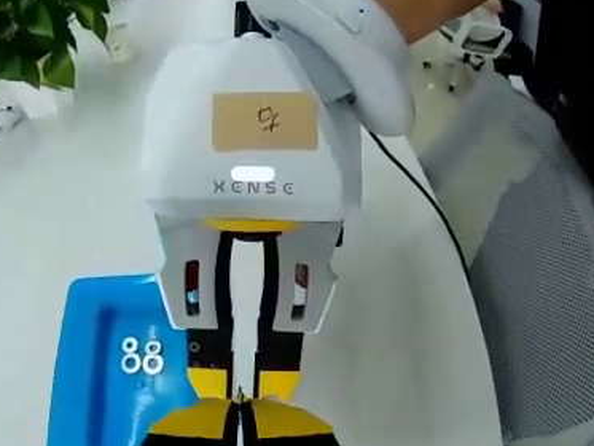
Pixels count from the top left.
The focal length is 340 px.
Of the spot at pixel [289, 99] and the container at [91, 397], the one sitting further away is the container at [91, 397].
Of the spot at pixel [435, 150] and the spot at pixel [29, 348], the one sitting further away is the spot at pixel [435, 150].
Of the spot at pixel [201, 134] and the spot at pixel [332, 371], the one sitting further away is the spot at pixel [332, 371].
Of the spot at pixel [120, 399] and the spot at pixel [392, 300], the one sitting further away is the spot at pixel [392, 300].
